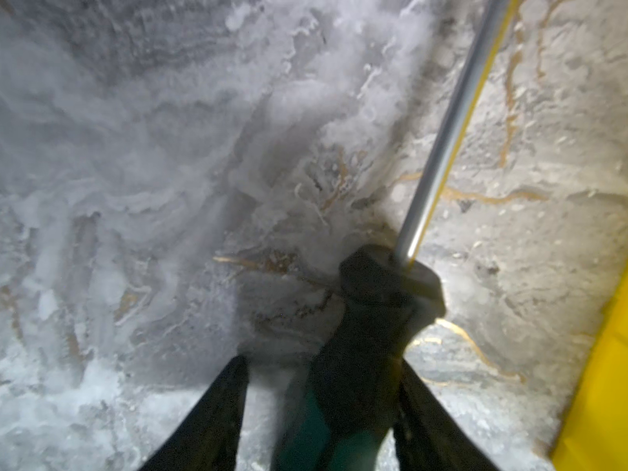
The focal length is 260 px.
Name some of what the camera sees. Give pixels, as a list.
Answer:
- screwdriver (388, 269)

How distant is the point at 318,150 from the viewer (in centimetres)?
7.6

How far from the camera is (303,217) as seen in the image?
0.082 m

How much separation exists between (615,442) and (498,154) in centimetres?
8.8

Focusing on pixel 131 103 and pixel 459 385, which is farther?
pixel 459 385

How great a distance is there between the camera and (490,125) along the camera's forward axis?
0.073 m

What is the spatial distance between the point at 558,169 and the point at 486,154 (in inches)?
0.86

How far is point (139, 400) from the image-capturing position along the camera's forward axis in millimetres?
101

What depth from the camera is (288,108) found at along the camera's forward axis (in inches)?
2.89

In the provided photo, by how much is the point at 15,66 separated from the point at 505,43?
13.2 cm

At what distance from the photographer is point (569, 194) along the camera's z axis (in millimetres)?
76

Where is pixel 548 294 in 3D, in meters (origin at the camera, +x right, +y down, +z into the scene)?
(0.076, 0.018, 0.084)

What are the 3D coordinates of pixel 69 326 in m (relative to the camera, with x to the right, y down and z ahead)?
(-0.084, 0.029, 0.093)

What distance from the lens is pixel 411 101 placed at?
7.3cm

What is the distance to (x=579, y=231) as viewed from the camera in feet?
0.258

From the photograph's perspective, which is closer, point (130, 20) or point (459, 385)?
point (130, 20)

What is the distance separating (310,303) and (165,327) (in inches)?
1.99
